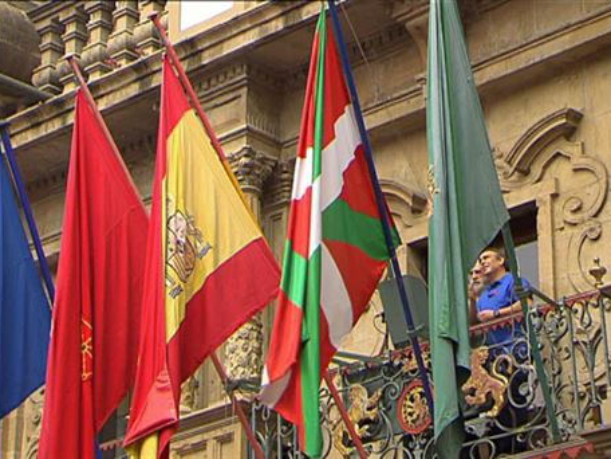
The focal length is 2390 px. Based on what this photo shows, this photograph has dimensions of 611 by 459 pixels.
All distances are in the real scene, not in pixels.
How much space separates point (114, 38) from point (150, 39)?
1.96 feet

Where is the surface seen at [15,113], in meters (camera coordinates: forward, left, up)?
(23.45, 2.84, 1.14)

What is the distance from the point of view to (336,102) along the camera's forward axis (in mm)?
18082

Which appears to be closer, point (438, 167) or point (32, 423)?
point (438, 167)

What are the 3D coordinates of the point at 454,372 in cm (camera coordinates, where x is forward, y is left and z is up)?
(1667, -104, -99)

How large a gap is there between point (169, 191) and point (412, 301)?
208 cm

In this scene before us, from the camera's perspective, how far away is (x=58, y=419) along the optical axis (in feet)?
61.2

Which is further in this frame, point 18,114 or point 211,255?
point 18,114

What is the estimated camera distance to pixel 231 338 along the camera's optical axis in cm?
2003

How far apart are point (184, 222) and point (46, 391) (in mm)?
1793

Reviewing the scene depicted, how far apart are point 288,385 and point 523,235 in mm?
3032

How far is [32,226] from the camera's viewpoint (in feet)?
67.2

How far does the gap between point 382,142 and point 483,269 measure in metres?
2.55

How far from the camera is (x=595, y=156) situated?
18.7 meters

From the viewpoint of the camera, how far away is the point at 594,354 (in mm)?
17183

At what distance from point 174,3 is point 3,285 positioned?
3.27m

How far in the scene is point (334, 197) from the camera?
17832 millimetres

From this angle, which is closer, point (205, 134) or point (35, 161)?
point (205, 134)

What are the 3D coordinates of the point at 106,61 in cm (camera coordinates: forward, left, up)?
(2243, 187, 158)

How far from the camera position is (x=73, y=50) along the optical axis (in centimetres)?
2316

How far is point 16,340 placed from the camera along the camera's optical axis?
20143 mm
